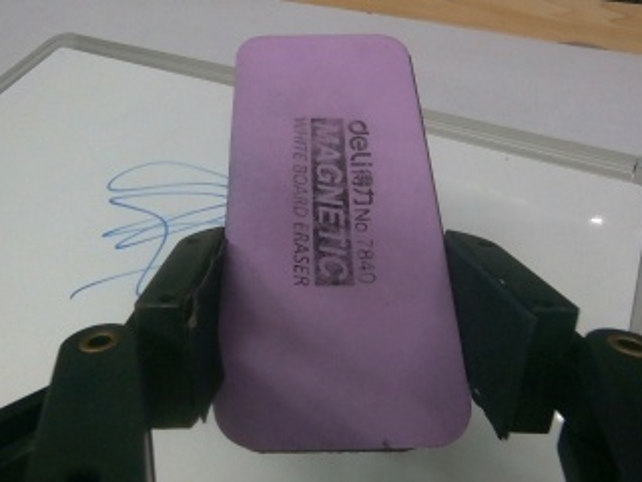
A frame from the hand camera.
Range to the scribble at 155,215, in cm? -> 23.3
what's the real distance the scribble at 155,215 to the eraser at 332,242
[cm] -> 16.8
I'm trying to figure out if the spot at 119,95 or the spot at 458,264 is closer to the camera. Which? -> spot at 458,264
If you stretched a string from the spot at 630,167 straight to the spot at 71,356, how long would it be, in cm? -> 25.4
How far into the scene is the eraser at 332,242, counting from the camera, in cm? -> 9.4
